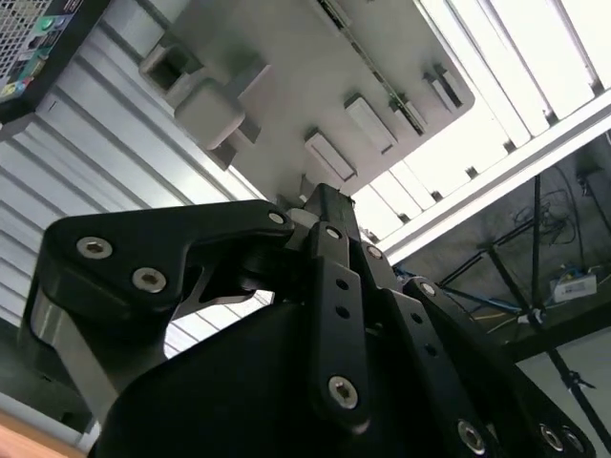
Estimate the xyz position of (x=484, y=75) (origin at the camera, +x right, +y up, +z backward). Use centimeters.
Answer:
(15.4, 12.9, -32.1)

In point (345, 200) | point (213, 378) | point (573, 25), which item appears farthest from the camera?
point (573, 25)

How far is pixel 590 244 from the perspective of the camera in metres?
1.356

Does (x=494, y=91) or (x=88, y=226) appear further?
(x=494, y=91)

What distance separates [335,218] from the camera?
0.481 feet

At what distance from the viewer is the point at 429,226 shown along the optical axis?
402 mm

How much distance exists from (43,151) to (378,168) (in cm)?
33.2

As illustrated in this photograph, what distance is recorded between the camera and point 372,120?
0.327m

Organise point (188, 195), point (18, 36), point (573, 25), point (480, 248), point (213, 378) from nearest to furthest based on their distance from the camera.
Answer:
point (213, 378) → point (18, 36) → point (573, 25) → point (188, 195) → point (480, 248)

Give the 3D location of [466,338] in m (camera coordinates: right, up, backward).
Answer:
(0.046, -0.032, -0.106)

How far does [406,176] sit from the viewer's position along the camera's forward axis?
0.373 m

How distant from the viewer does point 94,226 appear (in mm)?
79

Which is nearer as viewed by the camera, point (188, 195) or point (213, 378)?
point (213, 378)

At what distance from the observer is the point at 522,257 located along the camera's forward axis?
1371 millimetres

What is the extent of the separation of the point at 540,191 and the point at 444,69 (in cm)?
117.8

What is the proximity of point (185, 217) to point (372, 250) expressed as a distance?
6.7cm

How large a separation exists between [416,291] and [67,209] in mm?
414

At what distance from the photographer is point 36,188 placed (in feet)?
1.298

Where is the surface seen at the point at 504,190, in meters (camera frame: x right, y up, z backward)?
(0.199, 0.035, -0.372)

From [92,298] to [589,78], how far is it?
40.2 cm

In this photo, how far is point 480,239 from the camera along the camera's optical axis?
4.496 ft

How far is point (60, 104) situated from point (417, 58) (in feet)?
1.058

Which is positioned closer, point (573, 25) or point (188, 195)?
point (573, 25)
